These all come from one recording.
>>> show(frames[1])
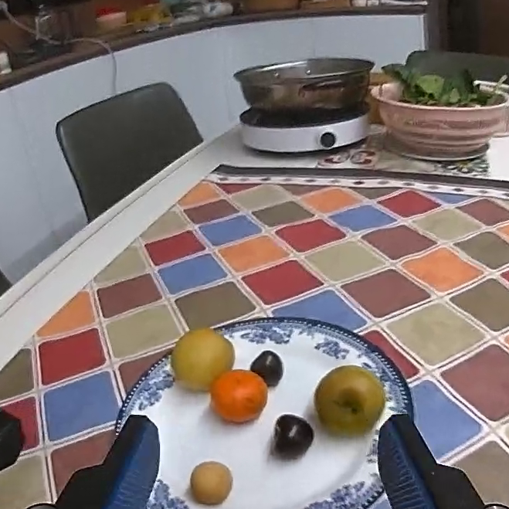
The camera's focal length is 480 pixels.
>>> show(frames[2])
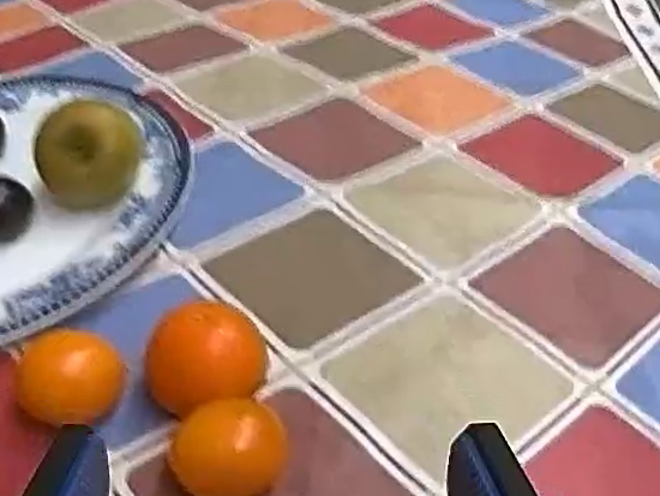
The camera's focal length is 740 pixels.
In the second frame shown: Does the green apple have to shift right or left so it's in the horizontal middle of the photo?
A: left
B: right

B

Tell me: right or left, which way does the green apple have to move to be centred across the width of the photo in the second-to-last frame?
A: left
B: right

A

